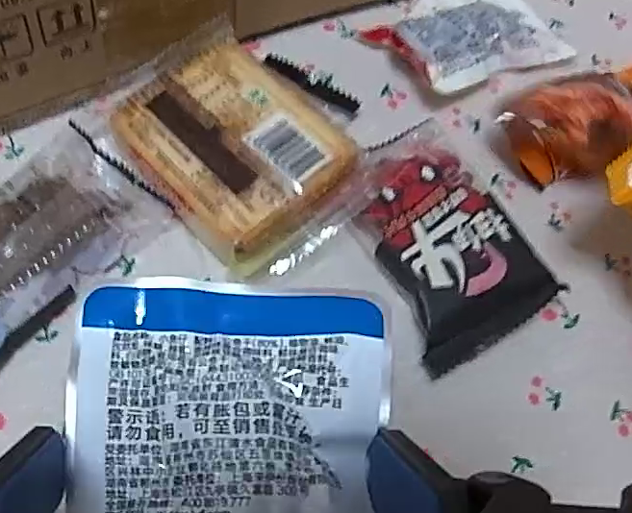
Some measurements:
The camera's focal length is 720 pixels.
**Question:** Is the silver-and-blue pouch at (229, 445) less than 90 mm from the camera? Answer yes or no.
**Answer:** No

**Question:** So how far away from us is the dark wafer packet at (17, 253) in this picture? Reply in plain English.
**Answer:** Approximately 217 mm.

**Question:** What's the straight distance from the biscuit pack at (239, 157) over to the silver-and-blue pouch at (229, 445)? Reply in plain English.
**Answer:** My estimate is 112 mm.

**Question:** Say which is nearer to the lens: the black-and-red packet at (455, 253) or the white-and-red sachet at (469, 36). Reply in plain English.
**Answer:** That's the black-and-red packet.

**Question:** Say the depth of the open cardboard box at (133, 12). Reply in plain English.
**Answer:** The depth is 243 mm.

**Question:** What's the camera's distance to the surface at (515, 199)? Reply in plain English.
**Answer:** About 271 mm from the camera.

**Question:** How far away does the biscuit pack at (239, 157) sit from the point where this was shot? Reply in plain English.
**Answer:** I'd say 233 mm.

